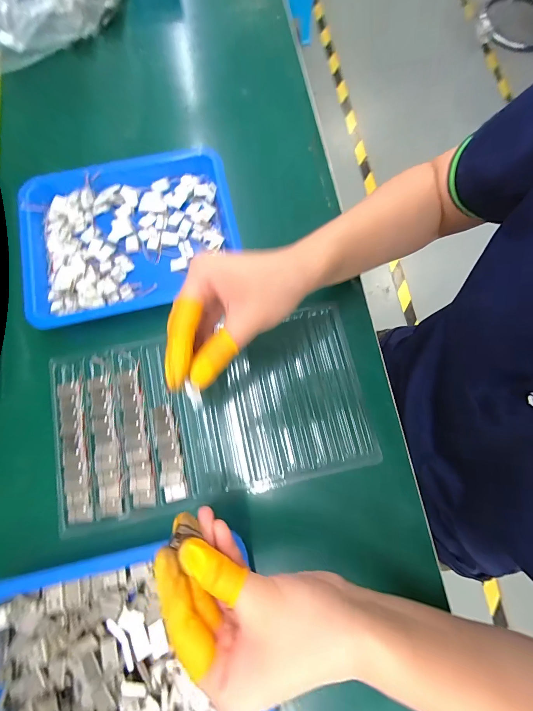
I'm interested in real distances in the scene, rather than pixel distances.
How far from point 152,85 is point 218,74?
4.93 inches

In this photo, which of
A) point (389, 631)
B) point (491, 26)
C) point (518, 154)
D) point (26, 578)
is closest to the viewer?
point (389, 631)

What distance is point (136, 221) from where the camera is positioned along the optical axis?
33.2 centimetres

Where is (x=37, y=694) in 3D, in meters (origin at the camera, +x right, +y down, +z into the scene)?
(-0.170, 0.253, 0.224)

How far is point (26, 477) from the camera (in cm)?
28.3

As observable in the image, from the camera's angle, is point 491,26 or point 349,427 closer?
point 349,427

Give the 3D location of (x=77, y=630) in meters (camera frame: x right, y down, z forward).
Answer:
(-0.148, 0.217, 0.237)

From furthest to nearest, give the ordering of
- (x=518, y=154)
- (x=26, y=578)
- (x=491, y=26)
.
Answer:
(x=491, y=26) > (x=26, y=578) > (x=518, y=154)

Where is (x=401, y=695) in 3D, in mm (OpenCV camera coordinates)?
(76, 192, 170)

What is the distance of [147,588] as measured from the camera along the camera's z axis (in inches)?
9.71

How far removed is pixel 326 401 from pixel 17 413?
30.4cm

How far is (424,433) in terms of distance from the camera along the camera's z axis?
0.35 meters

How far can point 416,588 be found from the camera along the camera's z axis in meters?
0.26

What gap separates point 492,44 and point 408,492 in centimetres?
208.5

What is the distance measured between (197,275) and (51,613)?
0.28 m

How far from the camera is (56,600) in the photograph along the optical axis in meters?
0.24

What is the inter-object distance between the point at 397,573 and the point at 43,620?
29.1 centimetres

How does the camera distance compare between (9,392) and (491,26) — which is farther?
(491,26)

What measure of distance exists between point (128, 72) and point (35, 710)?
0.73 m

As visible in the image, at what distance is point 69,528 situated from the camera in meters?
0.27

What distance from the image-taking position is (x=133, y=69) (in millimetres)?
457

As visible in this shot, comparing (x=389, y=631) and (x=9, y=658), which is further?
(x=9, y=658)

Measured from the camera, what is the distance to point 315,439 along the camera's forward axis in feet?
0.94
